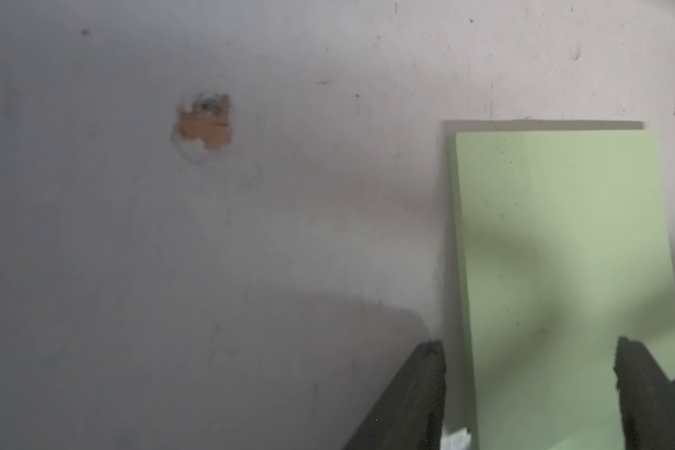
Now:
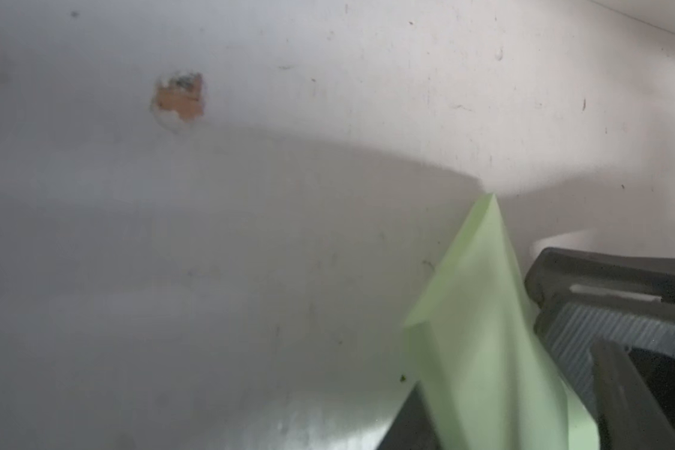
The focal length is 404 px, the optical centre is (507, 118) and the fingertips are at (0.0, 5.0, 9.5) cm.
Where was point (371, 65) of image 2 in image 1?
[424, 74]
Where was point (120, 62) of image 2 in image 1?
[136, 84]
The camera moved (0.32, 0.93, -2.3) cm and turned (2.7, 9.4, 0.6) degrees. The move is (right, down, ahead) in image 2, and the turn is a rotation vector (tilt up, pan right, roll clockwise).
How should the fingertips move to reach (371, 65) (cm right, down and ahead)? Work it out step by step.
In image 1: (424, 74)
Lens distortion: small
With the camera's turn undone = (424, 74) rotated by (-2.7, -9.4, -0.6) degrees = (352, 93)
Shift in y = 93 - 65 = 28 px
Pixels from centre = 93 - 118 = -25 px
Depth = (focal length × move down - pixels from centre × move ahead) / shift = (404 × 0.93 - (-25) × (-2.3)) / 28 = (375.72 - 57.5) / 28 = 318.22 / 28 = 11.4 cm
Right of the camera = (x - centre x) × depth / focal length = (371 - 507) × 11.4 / 404 = -3.8 cm
Down from the camera = (y - centre y) × depth / focal length = (65 - 118) × 11.4 / 404 = -1.5 cm
Offset = (right, down, depth) - fingertips = (-3.8, -1.5, 11.4) - (0.0, 5.0, 9.5) = (-3.8, -6.5, 1.9) cm
Would the fingertips close on that exact spot? no
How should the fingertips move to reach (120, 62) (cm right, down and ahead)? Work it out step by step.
In image 1: (136, 84)
Lens distortion: small
With the camera's turn undone = (136, 84) rotated by (-2.7, -9.4, -0.6) degrees = (-8, 103)
Shift in x = -8 - 120 = -128 px
Pixels from centre = -8 - 507 = -515 px
Depth = (focal length × move right - pixels from centre × move ahead) / shift = (404 × 0.32 - (-515) × (-2.3)) / (-128) = (129.28 - 1184.5) / (-128) = -1055.22 / (-128) = 8.2 cm
Right of the camera = (x - centre x) × depth / focal length = (120 - 507) × 8.2 / 404 = -7.9 cm
Down from the camera = (y - centre y) × depth / focal length = (62 - 118) × 8.2 / 404 = -1.1 cm
Offset = (right, down, depth) - fingertips = (-7.9, -1.1, 8.2) - (0.0, 5.0, 9.5) = (-7.9, -6.1, -1.3) cm
Would the fingertips close on that exact spot? no
